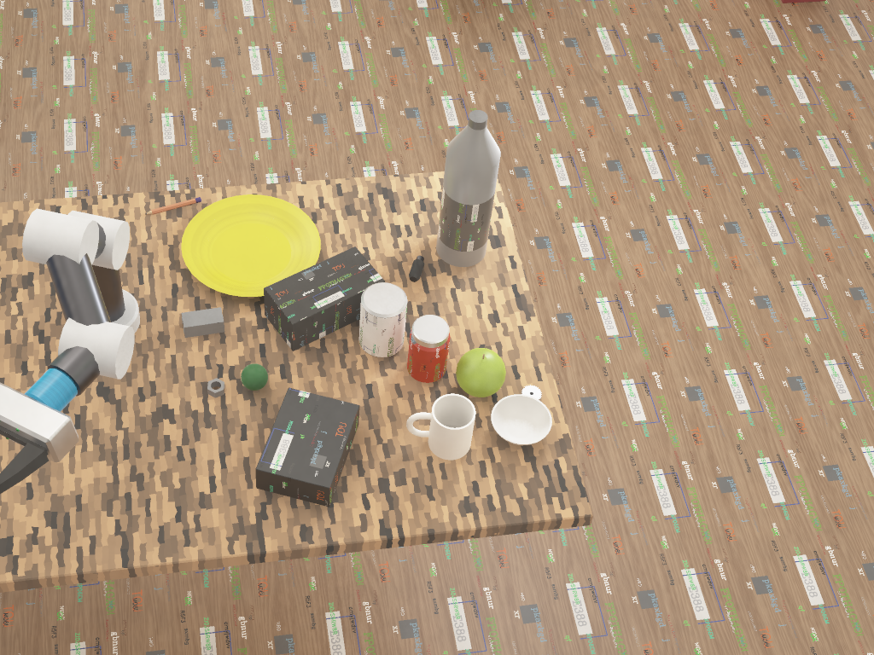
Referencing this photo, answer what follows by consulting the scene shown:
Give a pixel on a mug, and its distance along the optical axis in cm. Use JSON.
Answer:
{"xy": [447, 426], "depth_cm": 211.4}

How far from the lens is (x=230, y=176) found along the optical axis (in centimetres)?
351.8

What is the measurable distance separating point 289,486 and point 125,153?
1.702 m

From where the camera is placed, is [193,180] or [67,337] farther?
[193,180]

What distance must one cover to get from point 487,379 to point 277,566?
33.53 inches

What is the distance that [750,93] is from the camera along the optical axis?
12.687 feet

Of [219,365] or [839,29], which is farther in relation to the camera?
[839,29]

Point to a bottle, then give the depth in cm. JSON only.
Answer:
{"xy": [468, 194], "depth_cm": 229.0}

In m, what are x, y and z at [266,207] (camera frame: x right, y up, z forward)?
(-0.299, 0.211, 2.462)

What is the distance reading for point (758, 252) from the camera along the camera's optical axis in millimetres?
3490

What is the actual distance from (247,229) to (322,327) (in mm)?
270

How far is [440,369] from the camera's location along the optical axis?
224.6cm

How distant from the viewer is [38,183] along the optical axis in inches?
135.99

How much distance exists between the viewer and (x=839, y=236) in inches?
139.53

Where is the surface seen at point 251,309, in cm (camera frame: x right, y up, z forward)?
(-30.9, 3.1, 233.6)

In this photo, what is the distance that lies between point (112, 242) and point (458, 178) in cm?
56.1

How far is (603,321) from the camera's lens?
3.311 metres

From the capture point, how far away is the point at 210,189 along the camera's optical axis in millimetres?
2501

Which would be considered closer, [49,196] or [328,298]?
[328,298]
